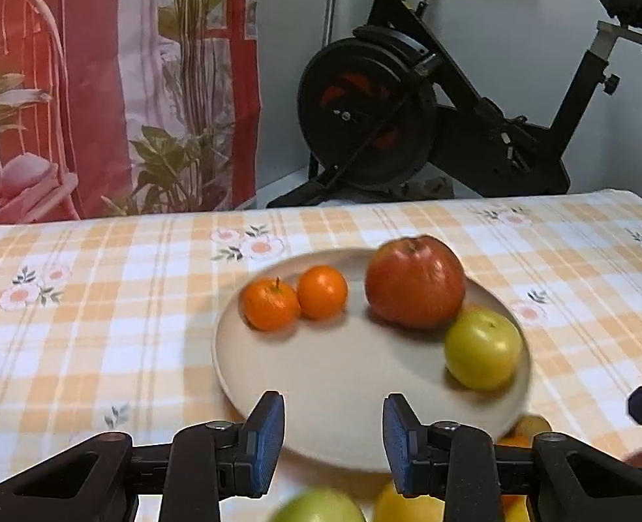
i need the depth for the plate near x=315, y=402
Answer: 274 millimetres
